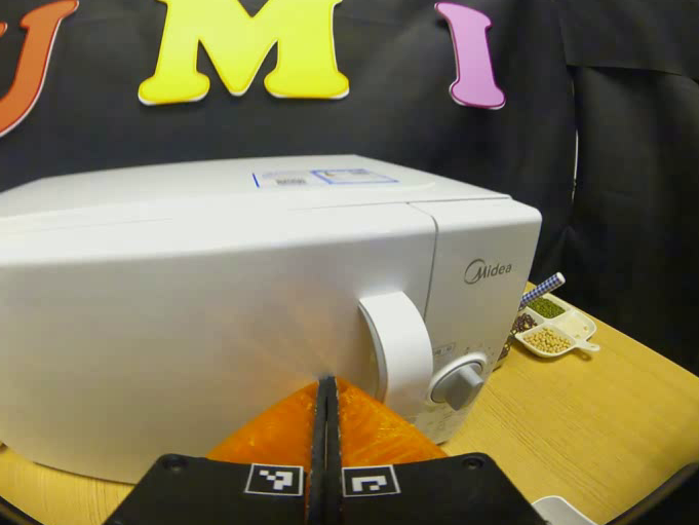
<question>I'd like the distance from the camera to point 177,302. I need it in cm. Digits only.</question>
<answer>9.7</answer>
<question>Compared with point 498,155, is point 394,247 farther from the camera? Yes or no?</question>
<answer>no</answer>
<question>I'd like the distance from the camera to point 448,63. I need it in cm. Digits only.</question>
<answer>52.3</answer>
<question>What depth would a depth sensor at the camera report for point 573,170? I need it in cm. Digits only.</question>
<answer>67.1</answer>
